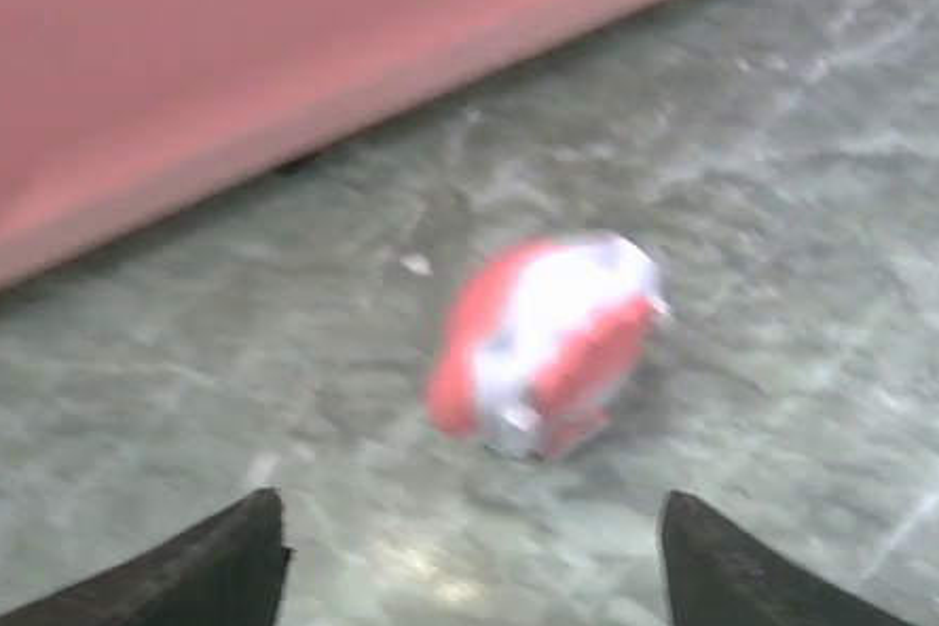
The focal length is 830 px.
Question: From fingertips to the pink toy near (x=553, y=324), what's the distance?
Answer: Measured from the fingertips, the pink toy near (x=553, y=324) is 39 millimetres away.

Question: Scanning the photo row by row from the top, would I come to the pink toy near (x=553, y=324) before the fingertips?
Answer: Yes.

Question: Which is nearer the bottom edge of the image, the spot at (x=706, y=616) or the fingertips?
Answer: The spot at (x=706, y=616) is closer to the bottom edge than the fingertips.

